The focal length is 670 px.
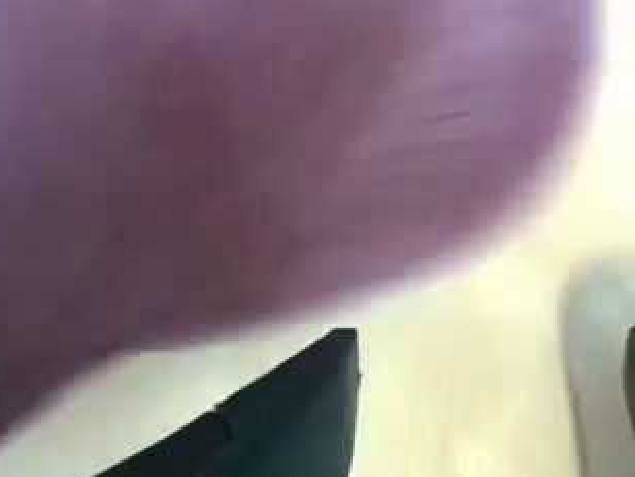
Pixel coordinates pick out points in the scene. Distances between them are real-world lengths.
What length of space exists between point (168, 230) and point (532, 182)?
0.426 ft

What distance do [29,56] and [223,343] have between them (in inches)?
3.01

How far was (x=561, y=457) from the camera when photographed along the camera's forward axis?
21.9 centimetres

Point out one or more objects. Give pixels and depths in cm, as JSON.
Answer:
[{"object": "loose hat", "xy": [137, 89], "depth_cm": 16.2}]

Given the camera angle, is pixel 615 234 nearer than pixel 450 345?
No

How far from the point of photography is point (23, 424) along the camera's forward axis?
0.144 meters

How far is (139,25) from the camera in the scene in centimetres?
16.4

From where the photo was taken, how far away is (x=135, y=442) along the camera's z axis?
15.5cm

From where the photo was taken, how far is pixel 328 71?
189mm

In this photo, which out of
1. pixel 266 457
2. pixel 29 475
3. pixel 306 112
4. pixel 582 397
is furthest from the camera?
pixel 582 397

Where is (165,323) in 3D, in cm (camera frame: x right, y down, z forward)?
(-3.4, 1.9, 15.9)

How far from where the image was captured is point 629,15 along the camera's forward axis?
272mm

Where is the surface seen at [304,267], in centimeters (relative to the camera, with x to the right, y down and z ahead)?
(-0.3, 0.8, 17.9)

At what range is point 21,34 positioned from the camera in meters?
0.151

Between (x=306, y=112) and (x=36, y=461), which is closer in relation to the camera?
(x=36, y=461)

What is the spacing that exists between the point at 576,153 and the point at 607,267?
0.045m

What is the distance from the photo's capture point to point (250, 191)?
0.174m

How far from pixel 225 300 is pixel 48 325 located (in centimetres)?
3.9
